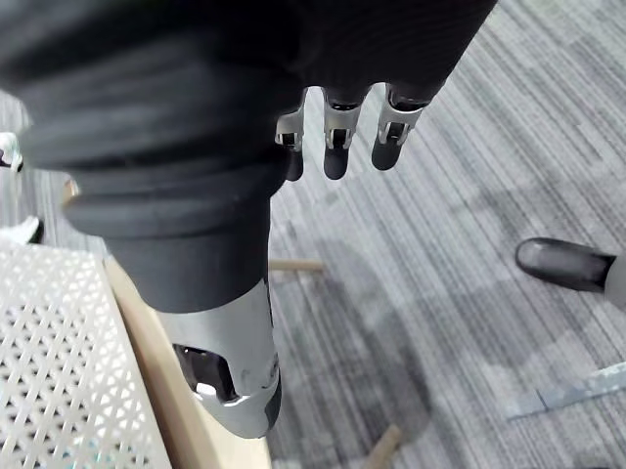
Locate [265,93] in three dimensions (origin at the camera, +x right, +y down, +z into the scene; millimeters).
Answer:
(-7, -25, 49)

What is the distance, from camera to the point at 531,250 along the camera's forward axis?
469 millimetres

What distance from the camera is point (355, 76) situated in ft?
0.234

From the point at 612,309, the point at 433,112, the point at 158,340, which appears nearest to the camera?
the point at 158,340

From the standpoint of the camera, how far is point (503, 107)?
51.9cm

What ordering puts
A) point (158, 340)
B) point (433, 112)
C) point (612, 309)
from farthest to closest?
point (433, 112) → point (612, 309) → point (158, 340)

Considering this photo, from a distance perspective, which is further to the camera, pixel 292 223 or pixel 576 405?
pixel 292 223

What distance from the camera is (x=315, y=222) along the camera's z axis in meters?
0.649

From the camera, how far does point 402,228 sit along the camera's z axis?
564 millimetres

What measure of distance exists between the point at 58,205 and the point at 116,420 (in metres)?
1.298

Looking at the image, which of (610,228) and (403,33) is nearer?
(403,33)

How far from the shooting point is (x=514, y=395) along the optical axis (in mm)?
456

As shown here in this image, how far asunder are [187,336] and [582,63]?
0.713m

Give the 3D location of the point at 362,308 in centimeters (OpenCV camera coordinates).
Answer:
(11.1, 12.3, 57.4)

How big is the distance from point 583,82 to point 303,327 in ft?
2.146

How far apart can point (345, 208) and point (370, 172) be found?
0.089 metres

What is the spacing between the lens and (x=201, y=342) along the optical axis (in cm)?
6.1

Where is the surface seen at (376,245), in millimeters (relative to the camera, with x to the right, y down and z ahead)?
(139, 1, 581)

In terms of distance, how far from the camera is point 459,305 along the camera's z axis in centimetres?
50.6

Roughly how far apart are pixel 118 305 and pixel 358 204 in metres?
0.465

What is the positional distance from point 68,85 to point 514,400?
1.993ft

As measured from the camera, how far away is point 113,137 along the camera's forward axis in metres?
0.043
